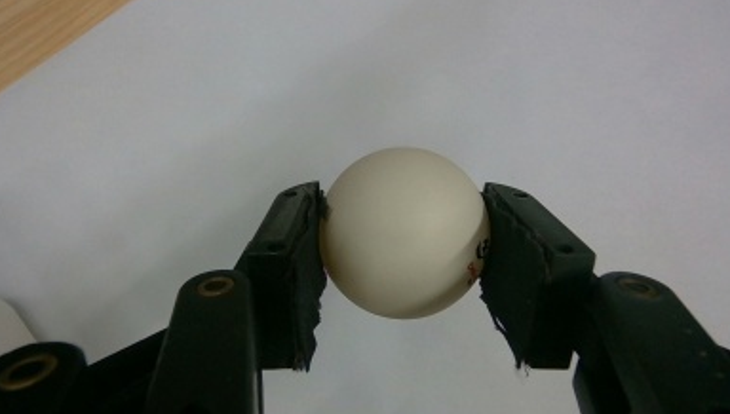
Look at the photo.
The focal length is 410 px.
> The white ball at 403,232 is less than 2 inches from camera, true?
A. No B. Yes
A
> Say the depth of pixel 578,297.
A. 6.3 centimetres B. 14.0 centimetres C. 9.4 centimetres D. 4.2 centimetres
A
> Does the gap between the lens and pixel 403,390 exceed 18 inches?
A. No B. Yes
A
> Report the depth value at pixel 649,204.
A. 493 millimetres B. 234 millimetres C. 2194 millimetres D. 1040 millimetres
B
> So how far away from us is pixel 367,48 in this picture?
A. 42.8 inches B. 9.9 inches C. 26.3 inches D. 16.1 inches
B
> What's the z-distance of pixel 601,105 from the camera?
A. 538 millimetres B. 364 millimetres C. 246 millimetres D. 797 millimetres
C
